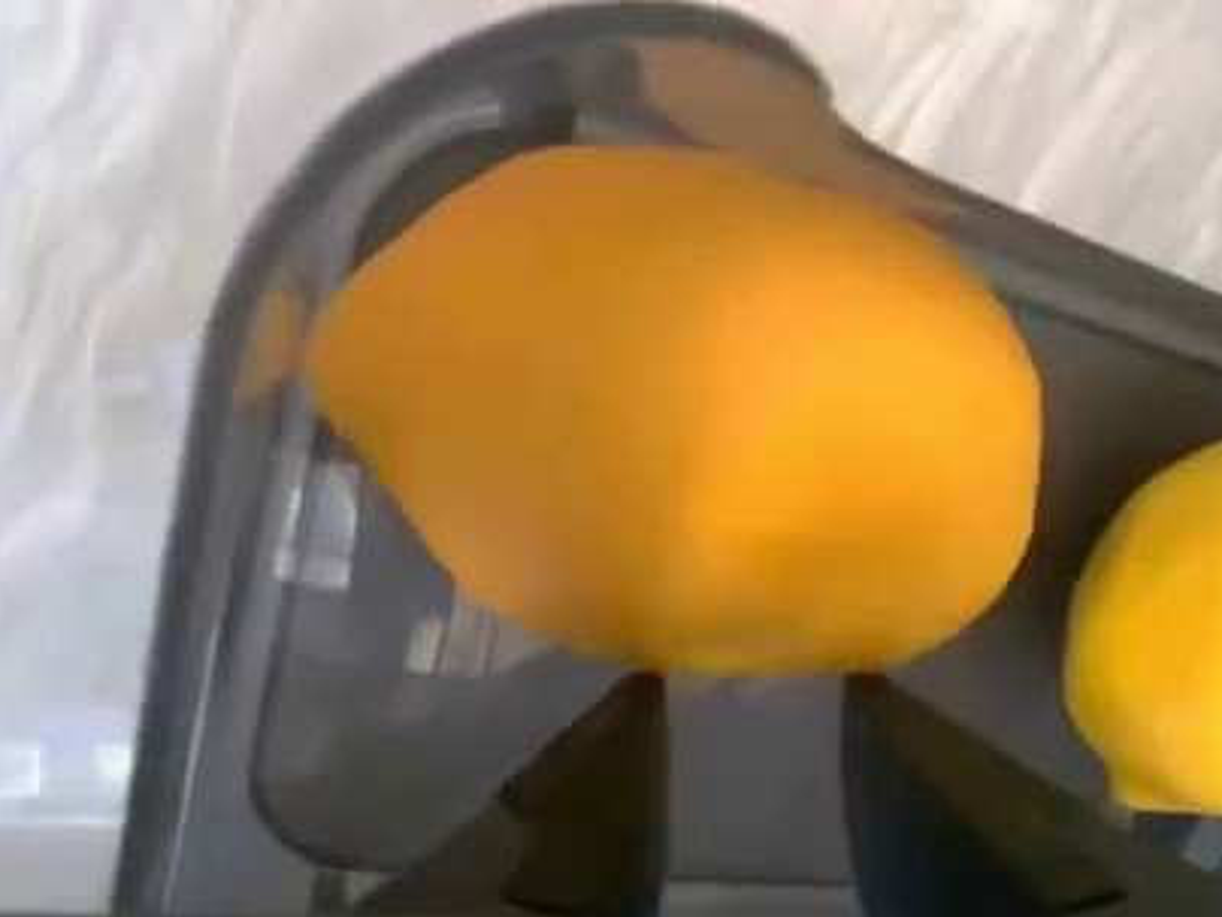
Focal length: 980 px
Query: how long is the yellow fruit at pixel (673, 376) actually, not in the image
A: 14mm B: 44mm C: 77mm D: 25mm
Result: C
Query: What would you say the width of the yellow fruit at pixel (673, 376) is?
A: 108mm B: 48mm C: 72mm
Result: B
